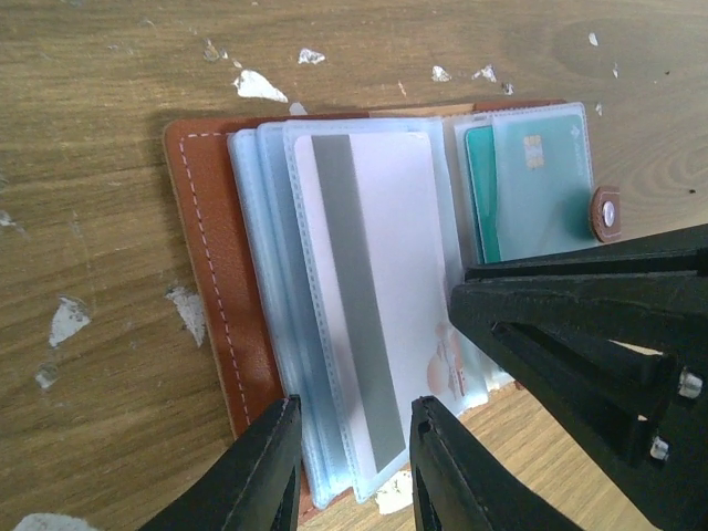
The distance between the lens and the surface at (102, 112) is 9.2 centimeters.
The camera is separated from the surface at (475, 72) by 15.5 centimeters.
The depth of the surface at (492, 350) is 13.0 centimeters.
From where the picture was taken, the surface at (312, 59) is about 11.9 centimeters away.
